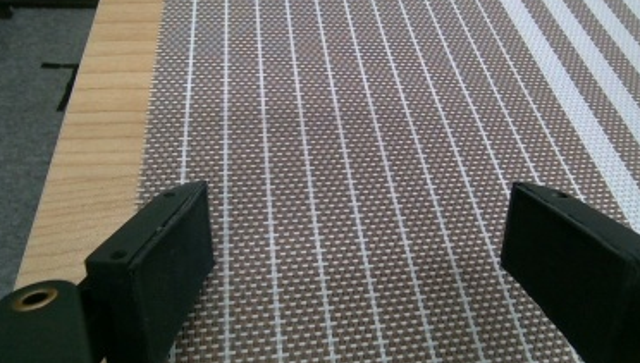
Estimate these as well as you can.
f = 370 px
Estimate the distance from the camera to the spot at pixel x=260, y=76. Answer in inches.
Estimated at 5.4 in.

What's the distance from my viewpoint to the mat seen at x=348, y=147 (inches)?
About 4.9 in from the camera.

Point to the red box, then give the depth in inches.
I can't answer that: there isn't a red box in the photo.

